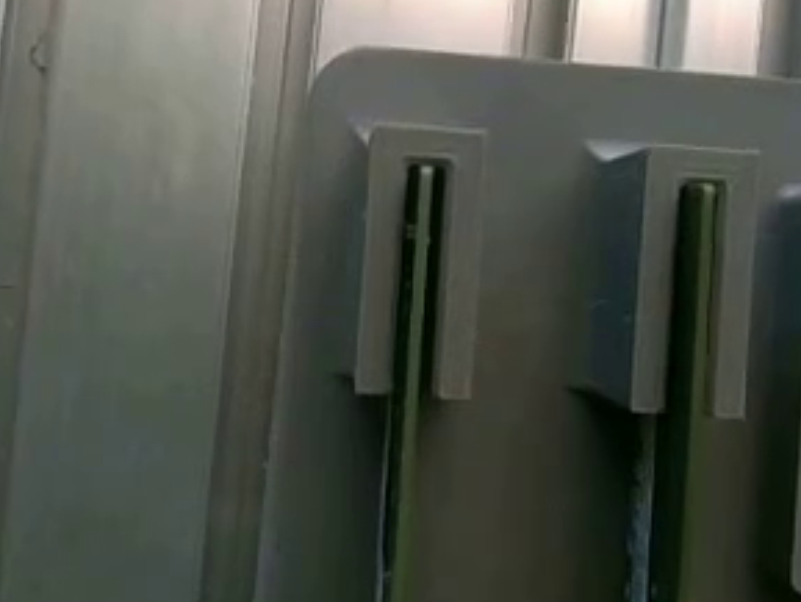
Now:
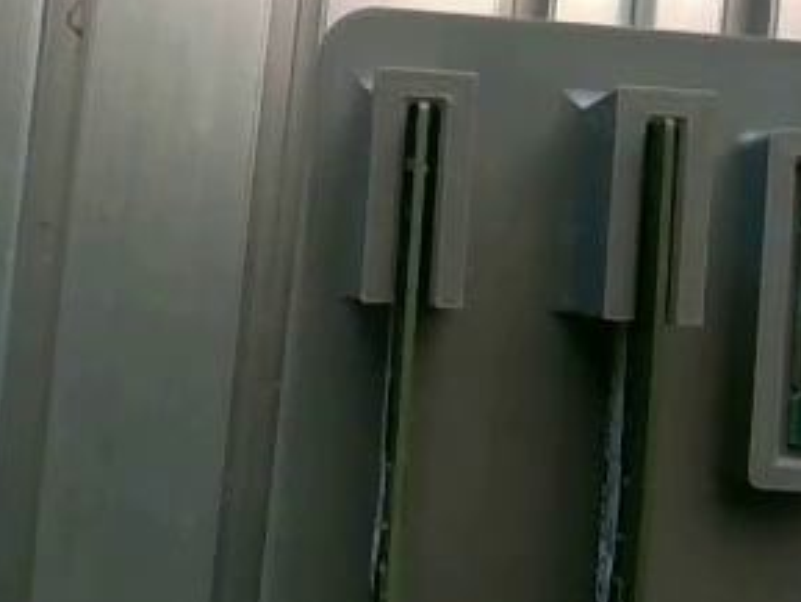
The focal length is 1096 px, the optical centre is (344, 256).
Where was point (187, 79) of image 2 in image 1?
[161, 124]
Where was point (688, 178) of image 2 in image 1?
[728, 249]
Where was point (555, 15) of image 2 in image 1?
[574, 45]
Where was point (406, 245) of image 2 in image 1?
[406, 325]
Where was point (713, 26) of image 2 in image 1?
[750, 65]
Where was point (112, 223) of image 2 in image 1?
[78, 286]
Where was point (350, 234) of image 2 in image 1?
[343, 304]
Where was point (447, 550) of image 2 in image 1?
out of view
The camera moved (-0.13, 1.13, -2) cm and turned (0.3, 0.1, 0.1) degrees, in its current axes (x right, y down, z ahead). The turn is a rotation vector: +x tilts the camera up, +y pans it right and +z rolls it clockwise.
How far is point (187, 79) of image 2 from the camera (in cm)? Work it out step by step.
In image 1: (161, 124)
Lens distortion: small
Without the rotation = (161, 124) rotated by (-0.3, -0.1, -0.1) degrees = (159, 130)
Parallax in y = 130 - 79 = 51 px
Pixels from centre = 130 - 256 = -126 px
Depth = (focal length * move down - pixels from centre * move ahead) / parallax = (1096 * 1.13 - (-126) * (-2)) / 51 = (1238.48 - 252) / 51 = 986.48 / 51 = 19.3 cm
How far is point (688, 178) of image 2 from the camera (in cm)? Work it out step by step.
In image 1: (728, 249)
Lens distortion: small
Without the rotation = (728, 249) rotated by (-0.3, -0.1, -0.1) degrees = (726, 254)
Parallax in y = 254 - 178 = 76 px
Pixels from centre = 254 - 256 = -2 px
Depth = (focal length * move down - pixels from centre * move ahead) / parallax = (1096 * 1.13 - (-2) * (-2)) / 76 = (1238.48 - 4) / 76 = 1234.48 / 76 = 16.2 cm
